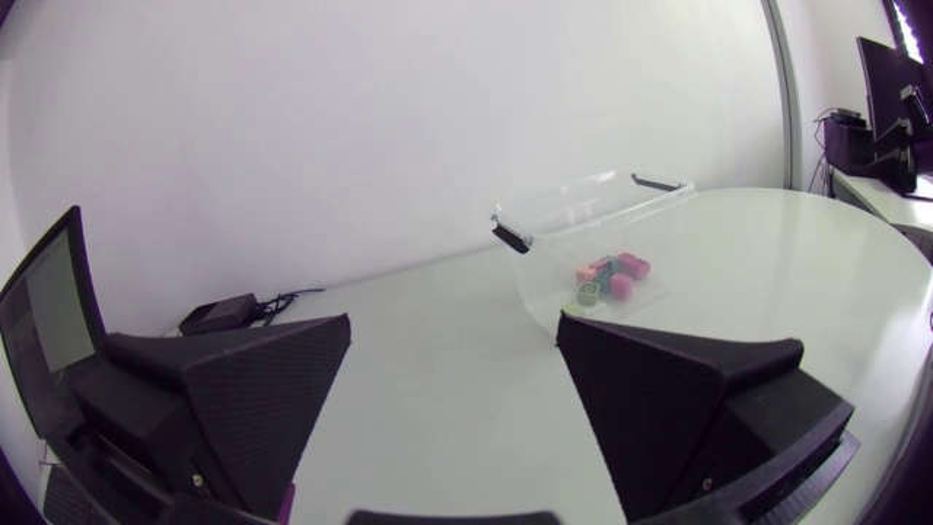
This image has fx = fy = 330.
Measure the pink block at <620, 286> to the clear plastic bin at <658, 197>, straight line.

138 millimeters.

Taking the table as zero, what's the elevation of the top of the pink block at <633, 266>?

102 millimeters.

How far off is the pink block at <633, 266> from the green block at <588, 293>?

75 millimeters.

